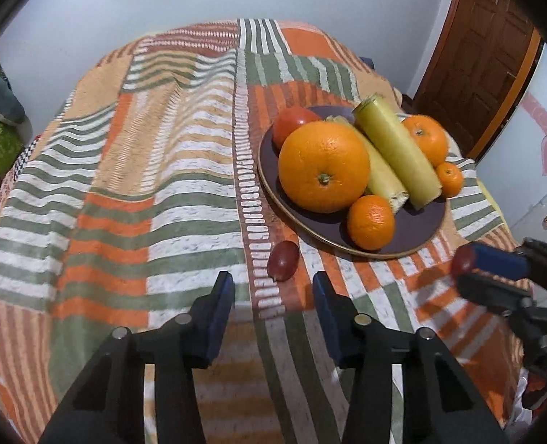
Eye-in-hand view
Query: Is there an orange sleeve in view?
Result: no
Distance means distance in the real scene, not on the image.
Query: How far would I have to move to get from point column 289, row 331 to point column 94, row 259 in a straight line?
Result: 0.148 metres
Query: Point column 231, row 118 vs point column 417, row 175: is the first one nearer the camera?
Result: no
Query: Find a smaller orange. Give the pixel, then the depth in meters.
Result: column 427, row 139, 0.166 metres
